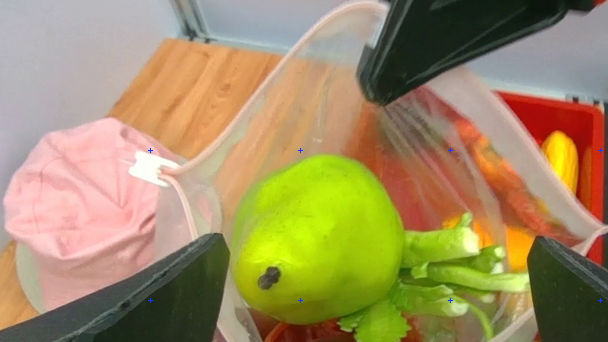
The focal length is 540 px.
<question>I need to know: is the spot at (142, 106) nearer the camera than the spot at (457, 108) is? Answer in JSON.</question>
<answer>{"estimate": false}</answer>
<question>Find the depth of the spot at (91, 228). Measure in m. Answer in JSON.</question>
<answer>{"estimate_m": 0.60}</answer>
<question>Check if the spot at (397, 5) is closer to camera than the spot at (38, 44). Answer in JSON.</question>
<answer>{"estimate": true}</answer>
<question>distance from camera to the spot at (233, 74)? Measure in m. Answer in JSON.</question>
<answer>{"estimate_m": 0.87}</answer>
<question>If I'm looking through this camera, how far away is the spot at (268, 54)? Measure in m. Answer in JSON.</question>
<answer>{"estimate_m": 0.88}</answer>
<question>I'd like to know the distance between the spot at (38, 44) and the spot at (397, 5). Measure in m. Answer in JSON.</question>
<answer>{"estimate_m": 0.64}</answer>
